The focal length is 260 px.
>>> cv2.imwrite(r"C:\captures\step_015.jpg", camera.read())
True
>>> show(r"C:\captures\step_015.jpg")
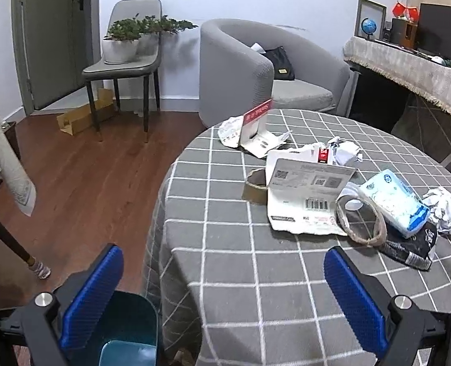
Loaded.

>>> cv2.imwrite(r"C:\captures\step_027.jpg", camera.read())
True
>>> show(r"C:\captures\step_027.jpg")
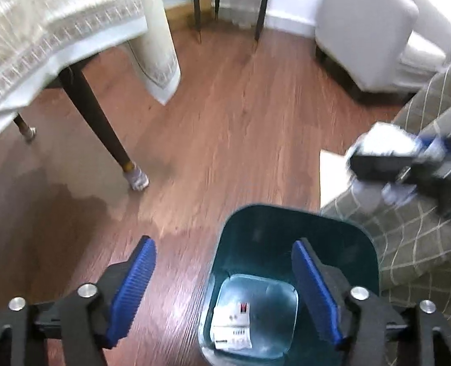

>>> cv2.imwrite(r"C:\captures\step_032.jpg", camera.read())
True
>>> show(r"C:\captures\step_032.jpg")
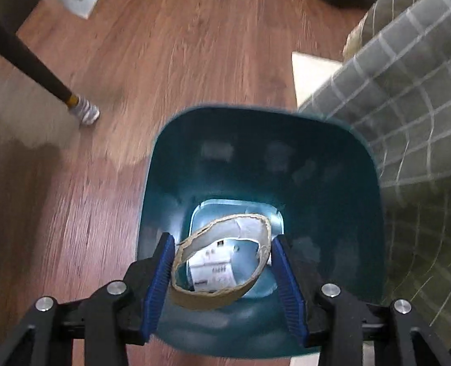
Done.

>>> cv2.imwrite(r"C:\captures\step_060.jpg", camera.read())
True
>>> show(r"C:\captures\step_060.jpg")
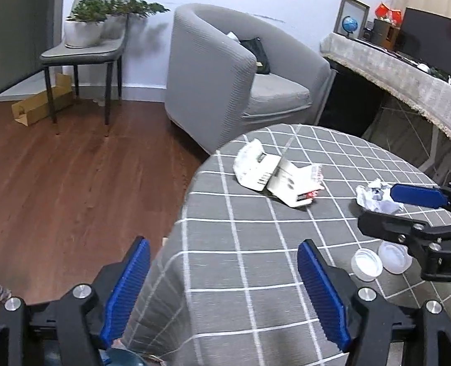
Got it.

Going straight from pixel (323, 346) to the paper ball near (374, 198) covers 6.4 in.
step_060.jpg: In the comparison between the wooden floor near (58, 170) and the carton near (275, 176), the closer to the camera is the carton.
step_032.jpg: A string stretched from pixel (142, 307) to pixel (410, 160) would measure 9.7 in.
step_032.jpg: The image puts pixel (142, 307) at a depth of 2.8 in.
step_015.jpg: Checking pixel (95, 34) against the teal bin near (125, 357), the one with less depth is the teal bin near (125, 357).
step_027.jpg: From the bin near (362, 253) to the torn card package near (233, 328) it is 12.2 in.
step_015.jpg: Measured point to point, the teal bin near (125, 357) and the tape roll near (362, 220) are 25.3 in apart.
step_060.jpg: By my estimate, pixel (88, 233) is 29.9 in from the camera.
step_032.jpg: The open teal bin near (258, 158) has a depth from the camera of 13.5 in.
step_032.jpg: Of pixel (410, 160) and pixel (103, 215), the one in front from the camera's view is pixel (410, 160).
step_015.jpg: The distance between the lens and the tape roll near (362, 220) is 9.6 in.
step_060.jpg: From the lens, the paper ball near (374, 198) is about 9.3 in away.
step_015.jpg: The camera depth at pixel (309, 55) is 50.7 in.
